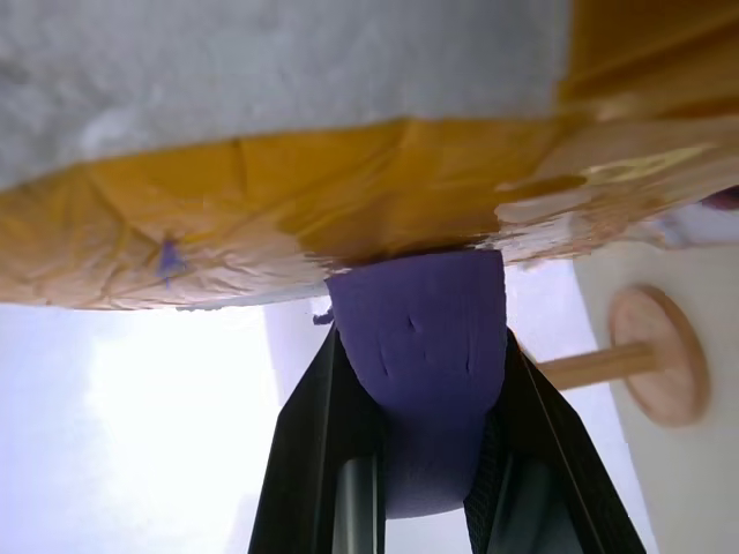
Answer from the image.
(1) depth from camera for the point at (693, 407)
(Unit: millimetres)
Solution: approximately 352 millimetres
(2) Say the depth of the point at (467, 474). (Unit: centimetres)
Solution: approximately 7.0 centimetres
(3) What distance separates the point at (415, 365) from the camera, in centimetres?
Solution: approximately 6.2 centimetres
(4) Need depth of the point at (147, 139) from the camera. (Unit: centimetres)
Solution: approximately 4.3 centimetres
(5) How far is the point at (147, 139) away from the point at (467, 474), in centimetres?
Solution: approximately 6.3 centimetres
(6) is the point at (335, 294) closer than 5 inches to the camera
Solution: yes
